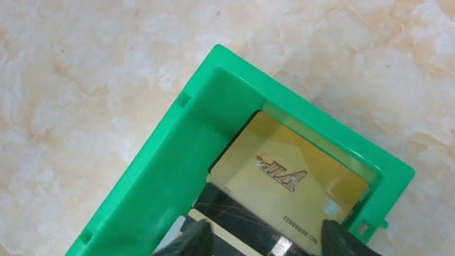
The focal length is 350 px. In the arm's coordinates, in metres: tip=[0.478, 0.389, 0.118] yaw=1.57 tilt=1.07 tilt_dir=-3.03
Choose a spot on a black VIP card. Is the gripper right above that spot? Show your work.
Black VIP card: pixel (216, 205)
Where the gripper would land: (292, 233)
Offset right in the picture ~ -0.050 m
Offset up in the picture ~ 0.018 m
Picture right, in the arm's axes = (cos(yaw), sin(yaw)) = (cos(1.57), sin(1.57)) = (0.001, 1.000)
Picture up, in the arm's axes = (-sin(yaw), cos(yaw)) = (-1.000, 0.001)
Move = offset right * picture right + offset up * picture up = -0.050 * (0.001, 1.000) + 0.018 * (-1.000, 0.001) = (-0.018, -0.050) m
Goal = tip + move = (0.478, 0.389) + (-0.018, -0.050) = (0.460, 0.339) m
Length of the move = sqrt((-0.018)**2 + (-0.050)**2) = 0.053 m
Lined up (within 0.02 m)? 0.053 >= 0.02, so no
